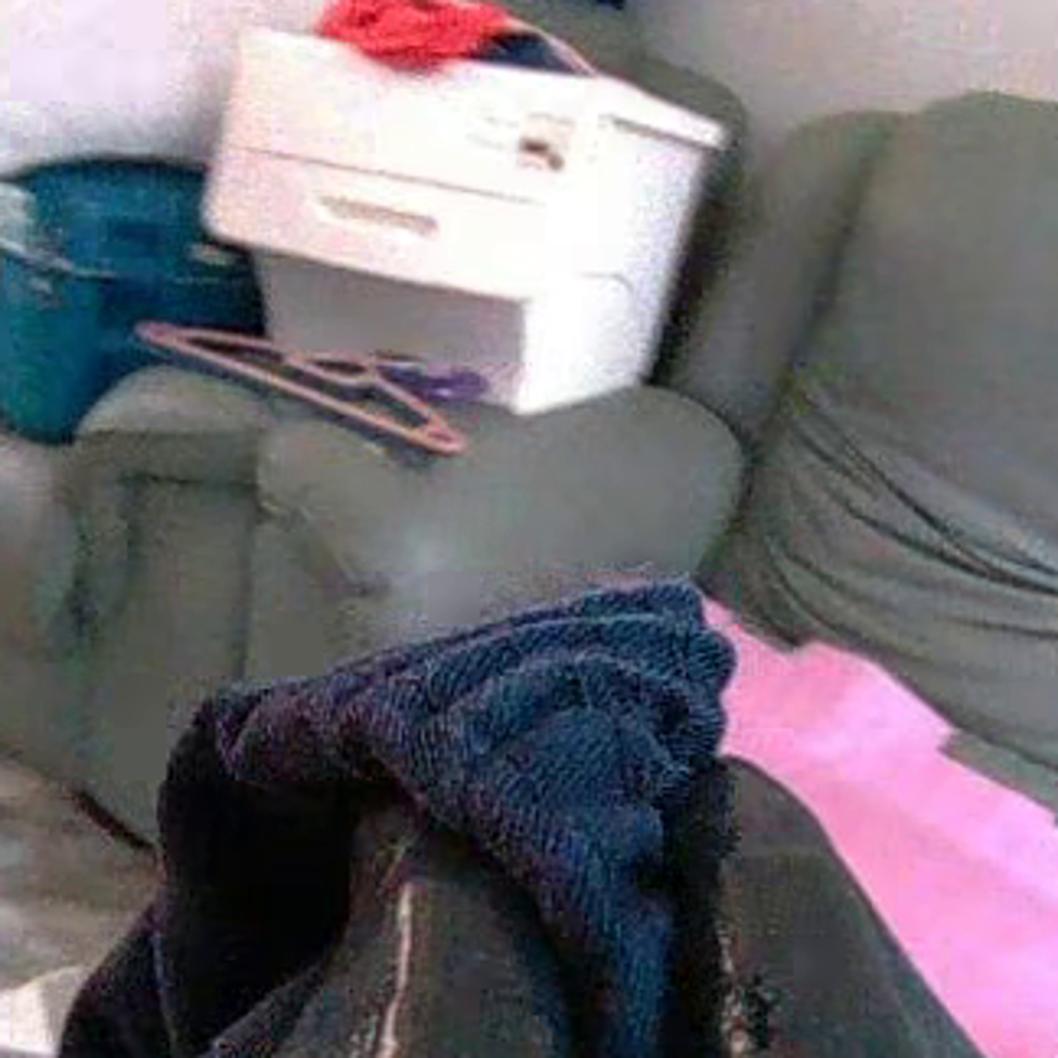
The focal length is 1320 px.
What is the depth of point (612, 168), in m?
1.131
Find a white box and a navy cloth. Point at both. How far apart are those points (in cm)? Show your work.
White box: at (465, 155), depth ≈ 110.8 cm
Navy cloth: at (481, 729), depth ≈ 7.4 cm
Difference in the image plane ≈ 48.3 cm
Depth difference = 110.8 − 7.4 = 103.4 cm
Distance = √(difference in the image plane² + depth difference²) = √(48.3² + 103.4²) = 114.1 cm
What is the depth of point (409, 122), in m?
1.125
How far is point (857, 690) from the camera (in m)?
1.098
